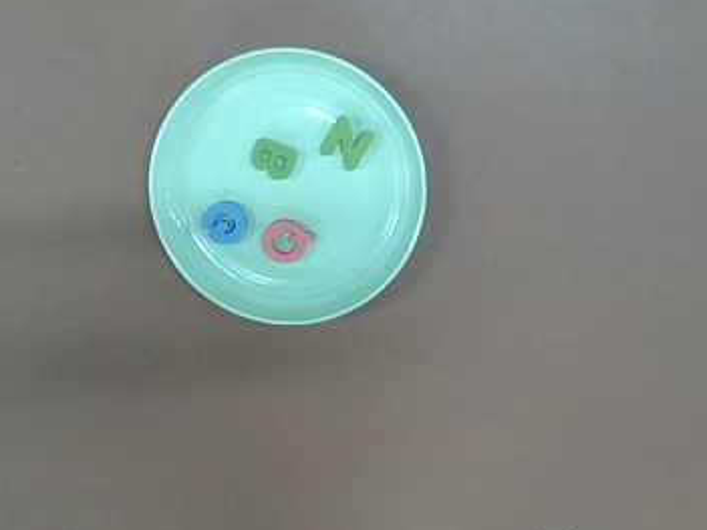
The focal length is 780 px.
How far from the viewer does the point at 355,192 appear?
1.888ft

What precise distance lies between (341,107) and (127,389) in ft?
0.912

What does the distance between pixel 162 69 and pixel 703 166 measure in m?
0.400

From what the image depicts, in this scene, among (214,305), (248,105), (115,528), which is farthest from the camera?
(115,528)

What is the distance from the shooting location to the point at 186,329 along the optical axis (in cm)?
60.6

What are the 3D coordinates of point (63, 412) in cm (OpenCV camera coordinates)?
(-23.3, 11.8, 62.5)

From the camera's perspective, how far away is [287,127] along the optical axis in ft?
1.861

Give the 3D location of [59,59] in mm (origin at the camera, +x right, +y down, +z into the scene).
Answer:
(-213, -149, 564)

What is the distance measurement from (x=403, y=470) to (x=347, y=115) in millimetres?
284

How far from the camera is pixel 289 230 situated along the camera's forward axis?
22.82 inches

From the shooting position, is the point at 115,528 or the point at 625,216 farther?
the point at 115,528

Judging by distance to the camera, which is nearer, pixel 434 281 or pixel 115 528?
pixel 434 281

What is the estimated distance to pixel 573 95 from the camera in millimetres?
559

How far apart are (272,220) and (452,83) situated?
164 millimetres

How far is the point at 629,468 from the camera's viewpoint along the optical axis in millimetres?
621

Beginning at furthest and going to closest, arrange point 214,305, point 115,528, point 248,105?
point 115,528, point 214,305, point 248,105

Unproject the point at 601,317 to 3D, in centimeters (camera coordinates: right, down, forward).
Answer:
(18.9, 4.0, 59.4)

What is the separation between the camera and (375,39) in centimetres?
55.5

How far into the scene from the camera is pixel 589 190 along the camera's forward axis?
0.573m

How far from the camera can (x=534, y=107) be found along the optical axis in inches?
22.12

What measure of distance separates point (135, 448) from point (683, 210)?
46.4 centimetres

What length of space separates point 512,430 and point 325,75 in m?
0.309
